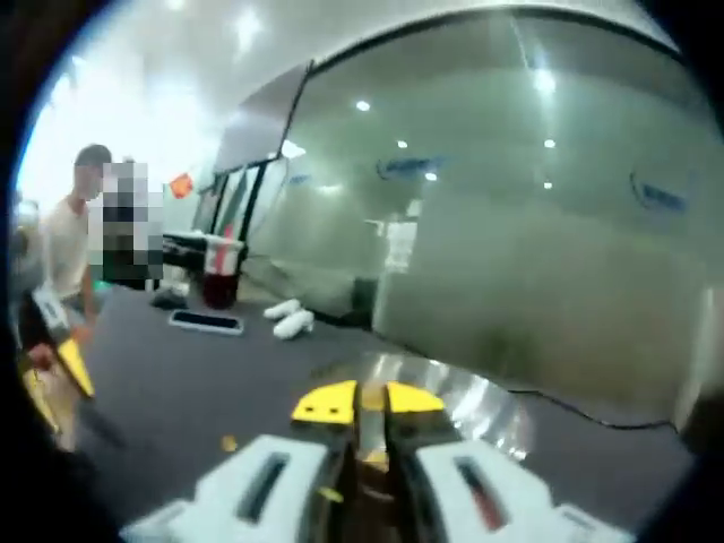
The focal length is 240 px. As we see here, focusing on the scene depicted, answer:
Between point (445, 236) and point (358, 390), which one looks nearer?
point (358, 390)

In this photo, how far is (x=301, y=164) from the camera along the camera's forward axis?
1.09 meters

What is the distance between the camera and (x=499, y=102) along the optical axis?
1.649ft

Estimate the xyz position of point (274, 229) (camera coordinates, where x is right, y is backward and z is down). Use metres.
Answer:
(-0.524, -1.187, -0.241)

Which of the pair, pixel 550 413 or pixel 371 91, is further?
pixel 371 91

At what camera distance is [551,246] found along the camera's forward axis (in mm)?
429

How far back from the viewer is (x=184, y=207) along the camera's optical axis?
2.77 metres

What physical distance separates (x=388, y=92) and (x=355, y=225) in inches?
23.91

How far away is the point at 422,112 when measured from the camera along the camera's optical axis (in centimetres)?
67.3

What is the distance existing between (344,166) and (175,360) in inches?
34.25

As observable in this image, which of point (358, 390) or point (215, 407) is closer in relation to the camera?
point (358, 390)

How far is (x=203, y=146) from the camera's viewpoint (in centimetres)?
247.9

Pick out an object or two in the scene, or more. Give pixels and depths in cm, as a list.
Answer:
- steel bowl (475, 402): 21.3 cm

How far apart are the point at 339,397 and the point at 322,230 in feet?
2.90

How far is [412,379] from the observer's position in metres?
0.24

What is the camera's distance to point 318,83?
1160mm

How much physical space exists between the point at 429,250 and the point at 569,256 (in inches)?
14.80

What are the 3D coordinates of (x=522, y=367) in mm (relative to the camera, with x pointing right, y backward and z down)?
(351, -445, 218)
